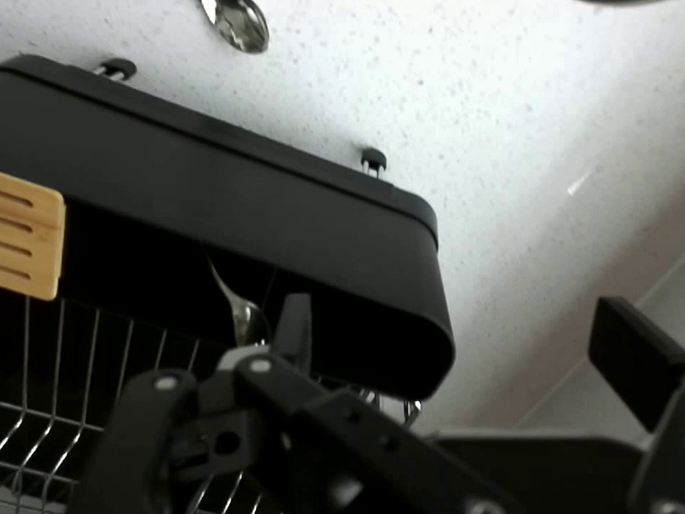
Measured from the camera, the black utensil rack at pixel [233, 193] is 27.7 centimeters away.
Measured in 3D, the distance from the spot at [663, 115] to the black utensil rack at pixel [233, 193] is 31.8 centimeters.
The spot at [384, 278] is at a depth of 26.2 centimeters.
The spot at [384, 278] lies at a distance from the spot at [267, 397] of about 16.3 centimeters.
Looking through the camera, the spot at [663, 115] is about 38.0 centimeters away.
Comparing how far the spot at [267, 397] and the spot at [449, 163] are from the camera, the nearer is the spot at [267, 397].
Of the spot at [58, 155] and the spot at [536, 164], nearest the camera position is the spot at [58, 155].
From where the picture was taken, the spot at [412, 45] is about 36.4 centimeters away.
